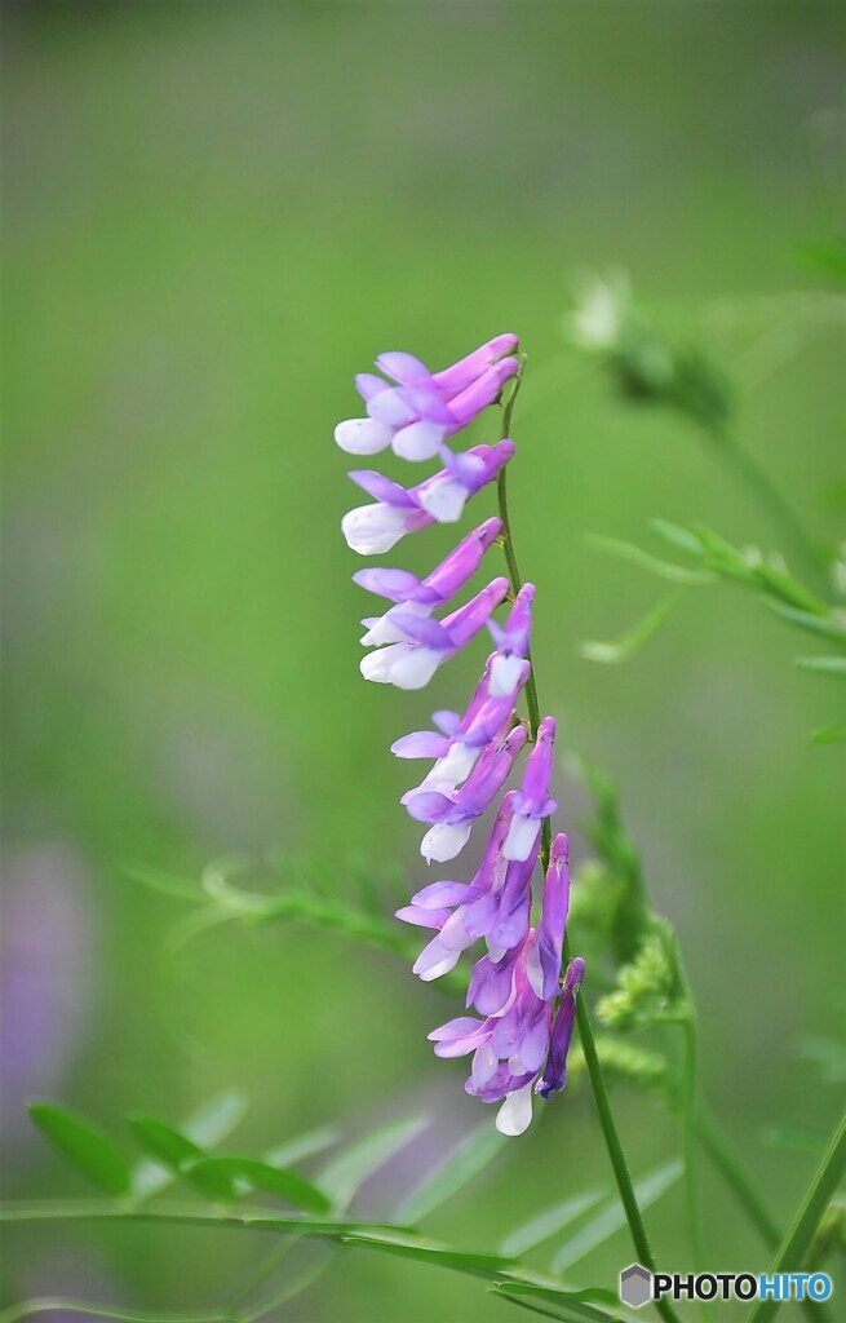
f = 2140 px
Q1. the depth at the flower cluster seen at (x=466, y=738)?
A1. 0.158 m

Q2. What's the end-to-end length of the flower cluster seen at (x=466, y=738)?
A2. 0.059 m

